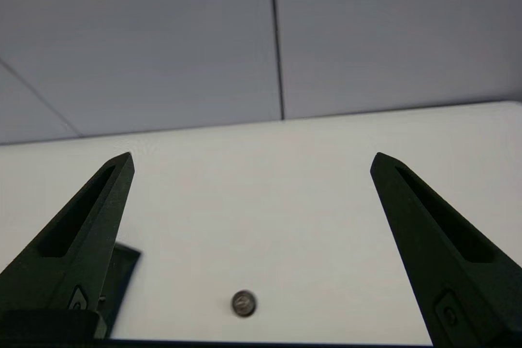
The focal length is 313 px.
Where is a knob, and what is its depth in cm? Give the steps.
Pixel: (243, 304)
Edges: (233, 308), (255, 298)
Size in the image = √((255 − 233)² + (308 − 298)²) = 24 px
Physical size ≈ 3.3 cm
Depth = focal length × physical size / size in the image = 313 × 3.3 / 24 = 43.0 cm
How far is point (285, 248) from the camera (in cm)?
45.0
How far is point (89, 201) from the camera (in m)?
0.101
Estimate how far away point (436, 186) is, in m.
0.446
